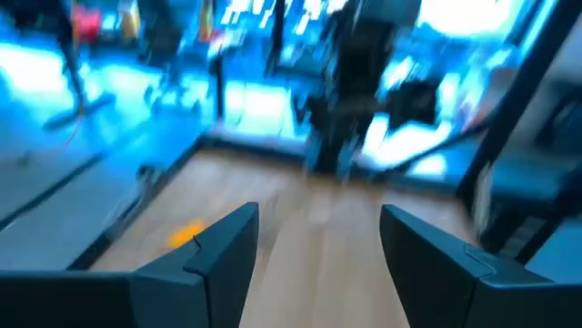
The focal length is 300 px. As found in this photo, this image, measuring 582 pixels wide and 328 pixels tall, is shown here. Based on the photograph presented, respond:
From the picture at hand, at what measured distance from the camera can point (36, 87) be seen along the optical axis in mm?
3110

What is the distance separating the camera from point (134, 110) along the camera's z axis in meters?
2.971

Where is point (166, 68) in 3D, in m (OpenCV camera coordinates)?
(-1.270, -0.978, 2.925)

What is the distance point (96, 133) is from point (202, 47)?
135.5 centimetres

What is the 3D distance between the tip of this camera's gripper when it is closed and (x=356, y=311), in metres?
0.452

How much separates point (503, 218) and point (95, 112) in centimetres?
332.1

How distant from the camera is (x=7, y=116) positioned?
2610mm

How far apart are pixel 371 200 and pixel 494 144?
0.991 ft

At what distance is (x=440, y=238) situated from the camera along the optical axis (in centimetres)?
7.6

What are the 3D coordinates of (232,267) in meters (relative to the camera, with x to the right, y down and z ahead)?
(-0.016, 0.026, 0.075)

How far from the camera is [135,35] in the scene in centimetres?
208.1

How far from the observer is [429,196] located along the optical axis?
76.3cm

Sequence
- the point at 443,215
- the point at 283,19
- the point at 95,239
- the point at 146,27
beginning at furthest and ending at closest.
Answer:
the point at 146,27, the point at 283,19, the point at 443,215, the point at 95,239

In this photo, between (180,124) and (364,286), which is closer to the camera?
(364,286)

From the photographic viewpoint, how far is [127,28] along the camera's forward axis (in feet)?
6.823

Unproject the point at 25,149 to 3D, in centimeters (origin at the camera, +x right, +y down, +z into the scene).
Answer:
(-205.8, -12.9, 222.6)

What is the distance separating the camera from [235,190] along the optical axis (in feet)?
2.329

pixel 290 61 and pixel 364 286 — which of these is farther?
pixel 290 61

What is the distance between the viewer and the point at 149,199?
639 millimetres

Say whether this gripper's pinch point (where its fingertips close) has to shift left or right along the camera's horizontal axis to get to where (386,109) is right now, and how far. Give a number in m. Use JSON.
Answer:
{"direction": "right", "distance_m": 0.117}

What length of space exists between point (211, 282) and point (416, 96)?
395mm

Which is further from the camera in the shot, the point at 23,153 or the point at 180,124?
the point at 180,124

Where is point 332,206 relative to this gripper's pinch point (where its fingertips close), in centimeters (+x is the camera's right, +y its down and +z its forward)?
(8.1, 7.5, 58.8)

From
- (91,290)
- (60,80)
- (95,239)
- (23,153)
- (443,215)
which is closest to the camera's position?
(91,290)

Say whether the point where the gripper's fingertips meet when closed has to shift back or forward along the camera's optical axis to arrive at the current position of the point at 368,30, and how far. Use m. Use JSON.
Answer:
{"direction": "forward", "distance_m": 0.328}

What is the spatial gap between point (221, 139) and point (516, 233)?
80.5 cm

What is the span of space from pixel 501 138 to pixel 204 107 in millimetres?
3009
